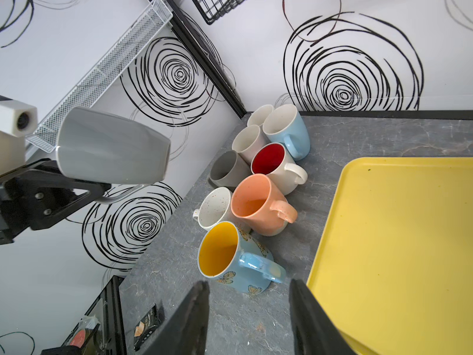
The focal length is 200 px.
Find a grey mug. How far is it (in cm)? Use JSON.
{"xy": [110, 149], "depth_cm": 21.7}
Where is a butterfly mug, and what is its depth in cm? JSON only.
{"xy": [236, 261], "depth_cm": 28.3}
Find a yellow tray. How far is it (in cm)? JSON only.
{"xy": [423, 280], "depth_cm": 23.9}
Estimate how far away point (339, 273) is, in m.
0.295
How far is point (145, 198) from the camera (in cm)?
69.7
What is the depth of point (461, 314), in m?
0.209
